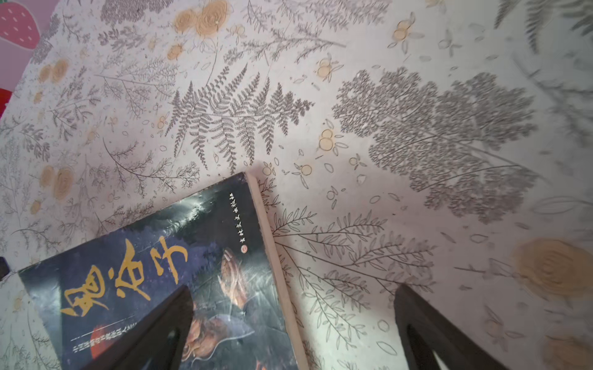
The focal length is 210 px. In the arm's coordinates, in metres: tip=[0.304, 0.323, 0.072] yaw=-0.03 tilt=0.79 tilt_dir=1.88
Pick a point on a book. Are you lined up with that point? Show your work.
Book: pixel (202, 244)
Going straight down, the gripper lands at: (316, 278)
Gap right in the image ≈ -0.083 m
Gap up in the image ≈ 0.022 m
Image right, in the arm's axes = (cos(yaw), sin(yaw)) = (cos(-0.03), sin(-0.03)) = (1.000, -0.030)
Image up, in the arm's axes = (-sin(yaw), cos(yaw)) = (0.030, 1.000)
Move = gap right × image right + gap up × image up = -0.083 × (1.000, -0.030) + 0.022 × (0.030, 1.000) = (-0.082, 0.024) m
Goal = tip + move = (0.304, 0.323) + (-0.082, 0.024) = (0.222, 0.347) m
Length of the move = √((-0.082)² + 0.024²) = 0.085 m
Lined up (within 0.02 m)? 0.085 ≥ 0.02, so no
